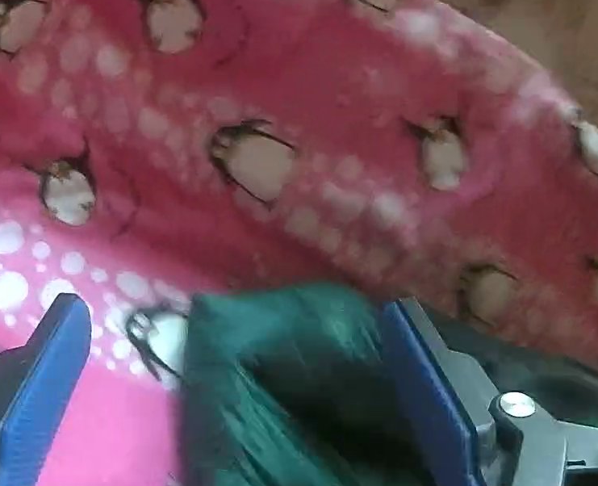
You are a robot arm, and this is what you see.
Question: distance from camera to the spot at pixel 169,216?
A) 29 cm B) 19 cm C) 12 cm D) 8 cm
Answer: A) 29 cm

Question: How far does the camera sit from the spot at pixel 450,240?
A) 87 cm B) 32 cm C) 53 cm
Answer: B) 32 cm

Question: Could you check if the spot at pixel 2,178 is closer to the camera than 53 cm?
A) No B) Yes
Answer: B) Yes

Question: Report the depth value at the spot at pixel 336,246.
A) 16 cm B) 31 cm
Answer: B) 31 cm

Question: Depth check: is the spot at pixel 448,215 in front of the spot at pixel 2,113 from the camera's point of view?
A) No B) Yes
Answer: A) No

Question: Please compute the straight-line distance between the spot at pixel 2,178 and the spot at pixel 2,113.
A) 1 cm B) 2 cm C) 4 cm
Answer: C) 4 cm

